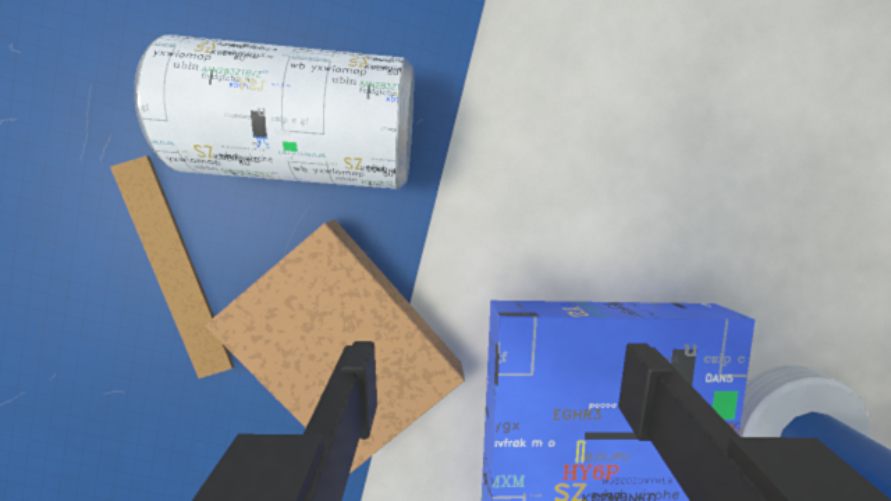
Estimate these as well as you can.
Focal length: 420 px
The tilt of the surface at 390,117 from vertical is 88 degrees.
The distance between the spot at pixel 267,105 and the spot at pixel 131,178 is 4.9 in.
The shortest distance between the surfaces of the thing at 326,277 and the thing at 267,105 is 0.9 in.
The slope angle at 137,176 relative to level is 0 degrees.
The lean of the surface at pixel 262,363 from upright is 90 degrees.
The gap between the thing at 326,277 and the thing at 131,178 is 0.3 in.
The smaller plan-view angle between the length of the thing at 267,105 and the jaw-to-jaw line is 4 degrees.
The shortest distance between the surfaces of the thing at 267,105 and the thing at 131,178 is 1.3 in.
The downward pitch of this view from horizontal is 81 degrees.
